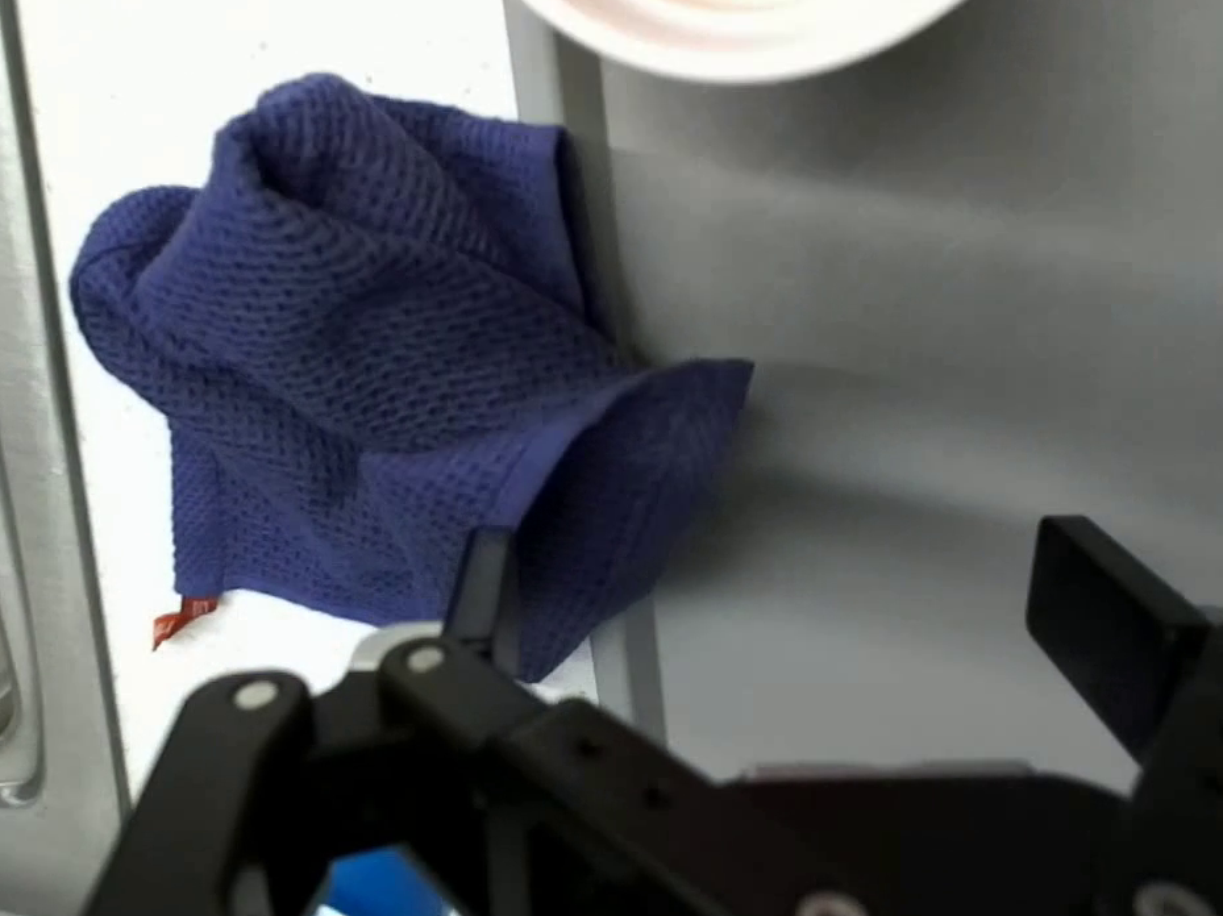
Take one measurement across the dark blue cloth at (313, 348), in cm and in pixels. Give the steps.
Real span ~ 18.4 cm
Opposite edges: (71, 291), (725, 447)
Apparent span = sqrt((725 - 71)**2 + (447 - 291)**2) = 672 px
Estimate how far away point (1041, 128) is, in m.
0.241
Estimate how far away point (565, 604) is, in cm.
26.4
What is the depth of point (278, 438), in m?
0.284
